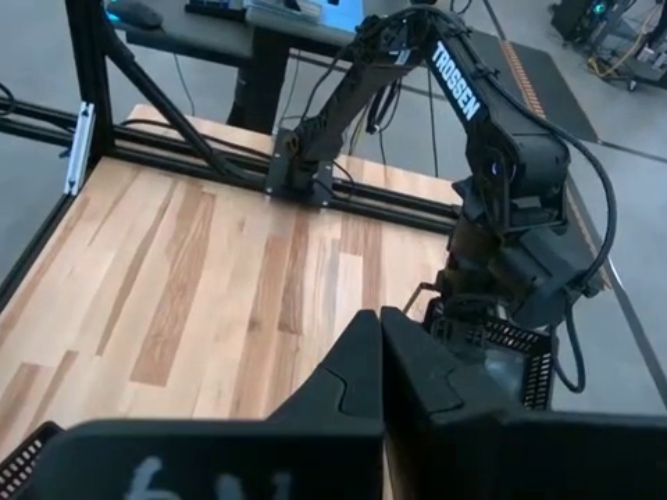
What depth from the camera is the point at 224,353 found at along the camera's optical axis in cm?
63.6

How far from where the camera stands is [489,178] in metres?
0.40

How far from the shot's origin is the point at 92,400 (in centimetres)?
55.1

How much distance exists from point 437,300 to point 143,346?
0.40 metres

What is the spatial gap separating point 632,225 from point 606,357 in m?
1.19

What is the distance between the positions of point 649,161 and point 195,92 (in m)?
3.32

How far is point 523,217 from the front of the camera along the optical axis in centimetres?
39.9

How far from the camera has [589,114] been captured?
3743 millimetres

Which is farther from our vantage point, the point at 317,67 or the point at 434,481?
the point at 317,67

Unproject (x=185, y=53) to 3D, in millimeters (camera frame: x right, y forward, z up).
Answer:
(-361, 1090, 479)

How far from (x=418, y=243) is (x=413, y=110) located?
2.38 metres

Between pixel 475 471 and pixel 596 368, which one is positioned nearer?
pixel 475 471

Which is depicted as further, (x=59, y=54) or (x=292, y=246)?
(x=59, y=54)

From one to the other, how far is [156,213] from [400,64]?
47.7 cm

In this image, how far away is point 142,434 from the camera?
0.111 feet

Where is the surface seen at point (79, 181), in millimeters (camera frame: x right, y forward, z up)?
(-434, 761, 118)

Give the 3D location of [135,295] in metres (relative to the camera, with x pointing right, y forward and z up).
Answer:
(-0.294, 0.662, -0.067)

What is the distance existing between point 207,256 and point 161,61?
2.19 meters

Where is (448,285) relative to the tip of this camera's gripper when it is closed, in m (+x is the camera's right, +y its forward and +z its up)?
(0.116, 0.387, -0.020)

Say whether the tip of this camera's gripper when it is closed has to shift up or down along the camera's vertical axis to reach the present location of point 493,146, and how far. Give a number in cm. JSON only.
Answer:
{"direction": "up", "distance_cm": 11.1}

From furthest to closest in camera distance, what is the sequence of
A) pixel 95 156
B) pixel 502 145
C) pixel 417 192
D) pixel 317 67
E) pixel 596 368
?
1. pixel 317 67
2. pixel 596 368
3. pixel 417 192
4. pixel 95 156
5. pixel 502 145

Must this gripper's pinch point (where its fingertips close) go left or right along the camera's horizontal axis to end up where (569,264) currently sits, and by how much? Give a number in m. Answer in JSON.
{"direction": "right", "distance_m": 0.187}

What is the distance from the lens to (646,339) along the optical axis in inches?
83.55

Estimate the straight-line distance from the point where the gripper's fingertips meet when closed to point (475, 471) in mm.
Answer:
59

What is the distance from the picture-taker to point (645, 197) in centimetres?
303.9

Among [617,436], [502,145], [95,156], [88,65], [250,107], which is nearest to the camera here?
[617,436]

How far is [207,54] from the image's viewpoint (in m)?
1.10
